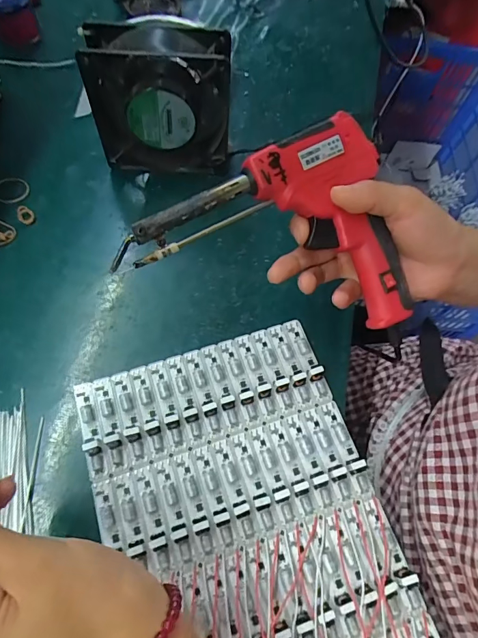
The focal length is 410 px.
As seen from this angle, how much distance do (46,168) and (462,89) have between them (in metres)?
1.201

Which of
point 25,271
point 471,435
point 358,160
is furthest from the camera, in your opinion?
point 25,271

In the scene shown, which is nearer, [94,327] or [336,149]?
[336,149]

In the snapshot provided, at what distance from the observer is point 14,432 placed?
30.3 centimetres

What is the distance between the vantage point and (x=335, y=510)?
295 millimetres

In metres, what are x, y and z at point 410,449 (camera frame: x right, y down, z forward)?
(0.155, 0.118, 0.370)

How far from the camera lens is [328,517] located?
29.3 centimetres

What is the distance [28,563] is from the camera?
0.588 ft

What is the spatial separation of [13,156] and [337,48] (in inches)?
16.13

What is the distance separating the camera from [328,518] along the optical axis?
0.292 meters

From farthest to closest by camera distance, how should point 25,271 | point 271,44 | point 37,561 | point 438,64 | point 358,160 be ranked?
point 438,64 > point 271,44 > point 25,271 > point 358,160 > point 37,561

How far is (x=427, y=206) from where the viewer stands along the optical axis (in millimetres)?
282

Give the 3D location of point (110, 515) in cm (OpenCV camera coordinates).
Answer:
(-8.9, 13.6, 28.1)

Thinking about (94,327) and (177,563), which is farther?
(94,327)

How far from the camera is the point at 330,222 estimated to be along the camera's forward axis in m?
0.287

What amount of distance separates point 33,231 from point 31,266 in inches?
1.46

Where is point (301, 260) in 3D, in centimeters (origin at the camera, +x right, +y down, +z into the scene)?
(4.6, -4.3, 30.1)

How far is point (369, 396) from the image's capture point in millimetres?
435

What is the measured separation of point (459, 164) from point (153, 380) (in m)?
1.272

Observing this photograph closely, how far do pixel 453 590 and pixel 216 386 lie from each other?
0.215 metres

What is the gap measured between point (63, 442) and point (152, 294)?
0.141 metres

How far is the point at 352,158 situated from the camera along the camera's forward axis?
0.928 feet

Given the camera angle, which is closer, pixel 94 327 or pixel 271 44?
pixel 94 327
